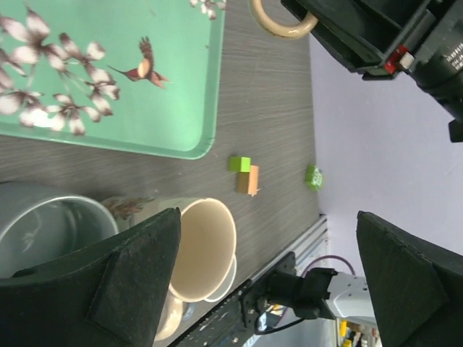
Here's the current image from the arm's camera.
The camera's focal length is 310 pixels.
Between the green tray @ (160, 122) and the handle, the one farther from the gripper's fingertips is the green tray.
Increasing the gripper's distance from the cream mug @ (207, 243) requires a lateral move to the right.
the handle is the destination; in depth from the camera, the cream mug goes closer
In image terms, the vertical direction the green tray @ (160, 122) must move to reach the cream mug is down.
